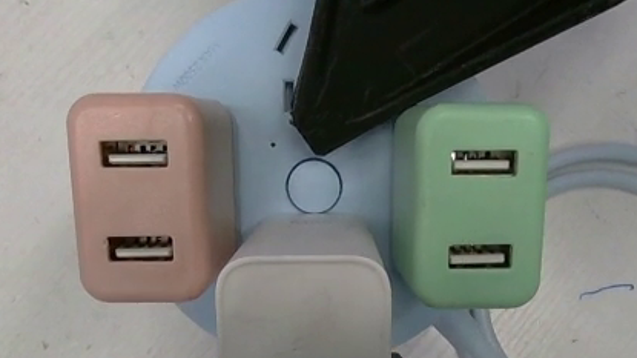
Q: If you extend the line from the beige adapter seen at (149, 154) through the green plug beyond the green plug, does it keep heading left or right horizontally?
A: Right.
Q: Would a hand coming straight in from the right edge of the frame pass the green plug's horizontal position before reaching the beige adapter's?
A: Yes.
